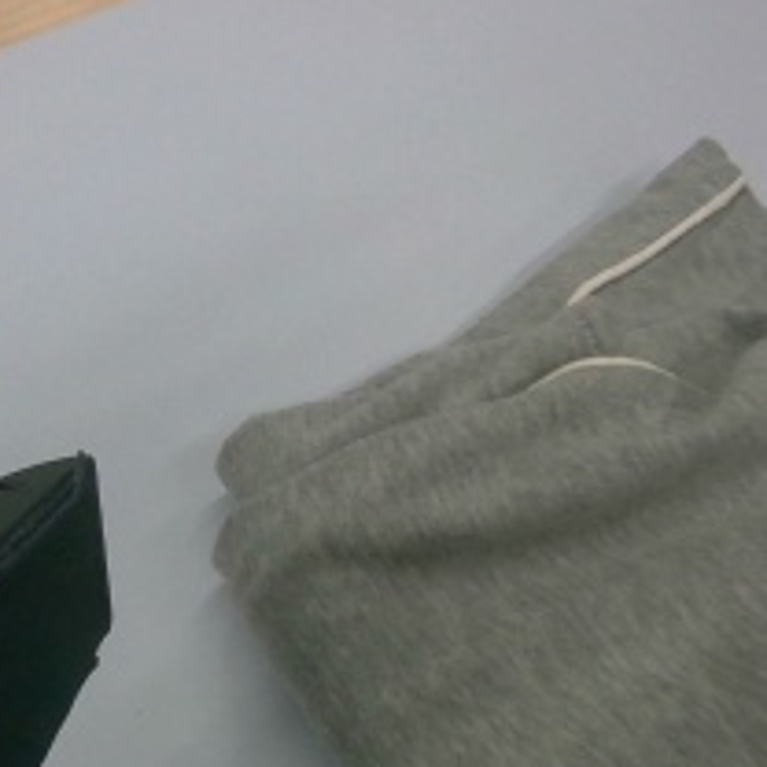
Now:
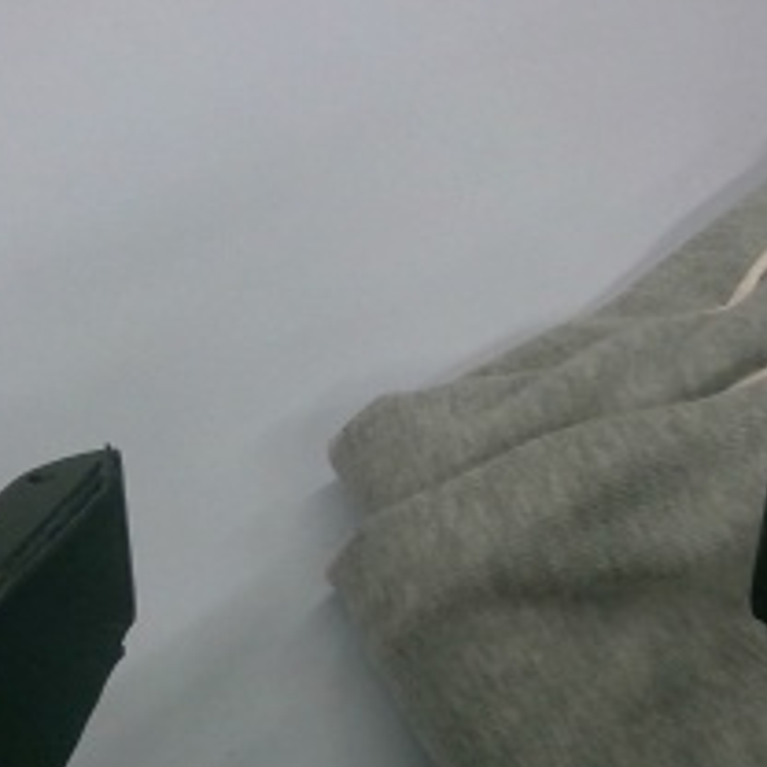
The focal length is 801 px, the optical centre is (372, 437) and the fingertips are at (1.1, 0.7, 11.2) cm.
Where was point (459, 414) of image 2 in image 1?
[310, 425]
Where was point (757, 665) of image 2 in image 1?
[543, 607]
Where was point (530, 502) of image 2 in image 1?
[354, 485]
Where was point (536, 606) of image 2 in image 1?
[363, 567]
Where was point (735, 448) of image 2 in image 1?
[516, 436]
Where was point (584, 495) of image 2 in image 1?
[394, 478]
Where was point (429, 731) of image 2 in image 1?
[286, 674]
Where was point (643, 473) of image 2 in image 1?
[441, 459]
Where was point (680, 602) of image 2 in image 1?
[486, 562]
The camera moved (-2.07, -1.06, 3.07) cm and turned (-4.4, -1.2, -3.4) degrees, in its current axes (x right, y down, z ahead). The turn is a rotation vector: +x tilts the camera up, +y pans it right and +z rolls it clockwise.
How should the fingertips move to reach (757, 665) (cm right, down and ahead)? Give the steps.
In image 1: (543, 607)
Lens distortion: small
Without the rotation = (543, 607) rotated by (4.4, 1.2, 3.4) degrees = (550, 554)
Disparity in x = 550 - 757 = -207 px
Pixels from centre = 550 - 372 = 178 px
Depth = (focal length × move right - pixels from centre × move ahead) / disparity = (801 × (-2.07) - 178 × 3.07) / (-207) = (-1658.07 - 546.46) / (-207) = -2204.53 / (-207) = 10.6 cm
Right of the camera = (x - centre x) × depth / focal length = (757 - 372) × 10.6 / 801 = 5.1 cm
Down from the camera = (y - centre y) × depth / focal length = (665 - 437) × 10.6 / 801 = 3.0 cm
Offset = (right, down, depth) - fingertips = (5.1, 3.0, 10.6) - (1.1, 0.7, 11.2) = (4.0, 2.3, -0.6) cm
Between the fingers? no
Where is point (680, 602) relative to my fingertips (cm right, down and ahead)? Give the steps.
In image 1: (486, 562)
Lens distortion: small
Without the rotation = (486, 562) rotated by (4.4, 1.2, 3.4) degrees = (496, 507)
Disparity in x = 496 - 680 = -184 px
Pixels from centre = 496 - 372 = 124 px
Depth = (focal length × move right - pixels from centre × move ahead) / disparity = (801 × (-2.07) - 124 × 3.07) / (-184) = (-1658.07 - 380.68) / (-184) = -2038.75 / (-184) = 11.1 cm
Right of the camera = (x - centre x) × depth / focal length = (680 - 372) × 11.1 / 801 = 4.3 cm
Down from the camera = (y - centre y) × depth / focal length = (602 - 437) × 11.1 / 801 = 2.3 cm
Offset = (right, down, depth) - fingertips = (4.3, 2.3, 11.1) - (1.1, 0.7, 11.2) = (3.2, 1.6, -0.1) cm
Between the fingers? maybe
